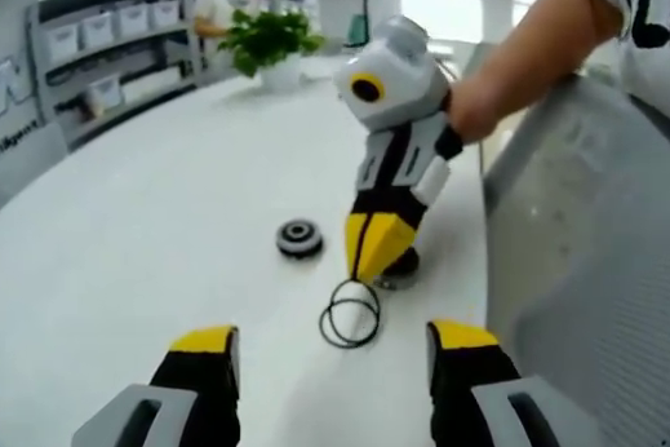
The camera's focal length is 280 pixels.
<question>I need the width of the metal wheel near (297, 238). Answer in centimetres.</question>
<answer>4.0 centimetres</answer>
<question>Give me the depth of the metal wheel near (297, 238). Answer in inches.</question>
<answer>9.4 inches</answer>
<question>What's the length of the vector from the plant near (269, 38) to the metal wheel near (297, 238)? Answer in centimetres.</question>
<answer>74.6 centimetres</answer>
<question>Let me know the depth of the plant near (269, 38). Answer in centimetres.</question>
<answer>73.5 centimetres</answer>
